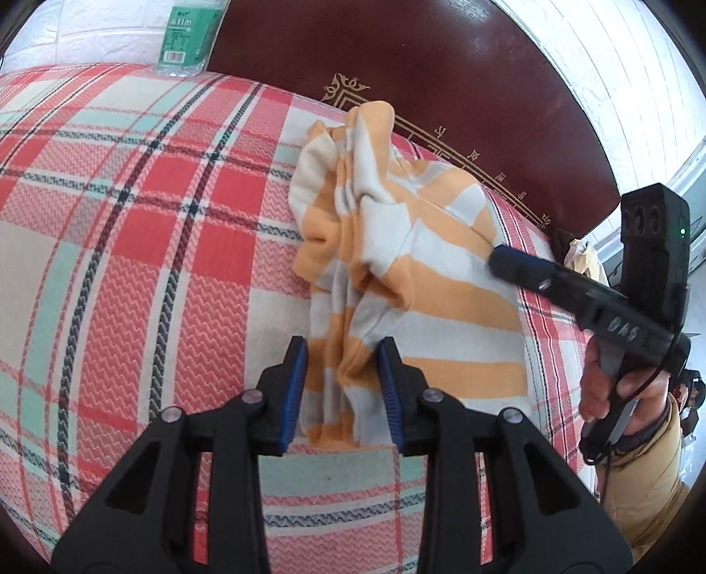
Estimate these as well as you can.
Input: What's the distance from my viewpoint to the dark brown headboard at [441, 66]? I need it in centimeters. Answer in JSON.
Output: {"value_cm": 24.9}
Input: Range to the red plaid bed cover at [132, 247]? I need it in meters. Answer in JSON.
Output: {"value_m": 0.115}
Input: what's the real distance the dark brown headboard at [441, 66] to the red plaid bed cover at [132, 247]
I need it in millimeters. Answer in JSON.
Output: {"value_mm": 371}
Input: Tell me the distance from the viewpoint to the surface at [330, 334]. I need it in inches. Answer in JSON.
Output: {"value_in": 4.8}
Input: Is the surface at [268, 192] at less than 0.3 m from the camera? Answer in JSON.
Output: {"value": true}
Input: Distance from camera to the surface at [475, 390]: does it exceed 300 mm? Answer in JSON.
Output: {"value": false}
